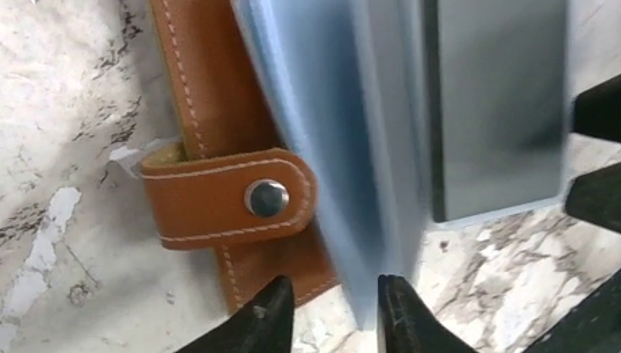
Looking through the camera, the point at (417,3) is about 18.2 cm away.
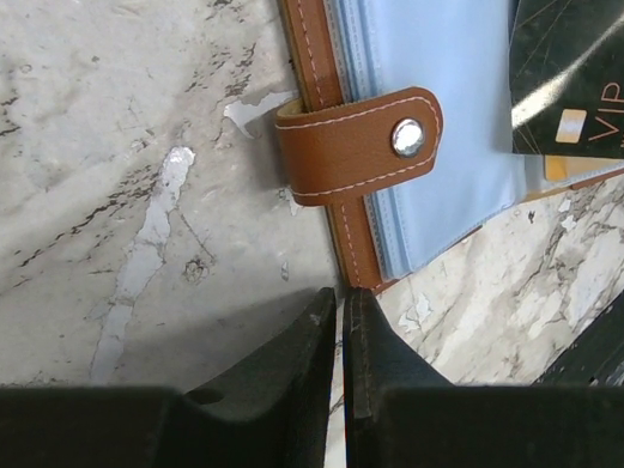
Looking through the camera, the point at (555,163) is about 17.5 cm away.
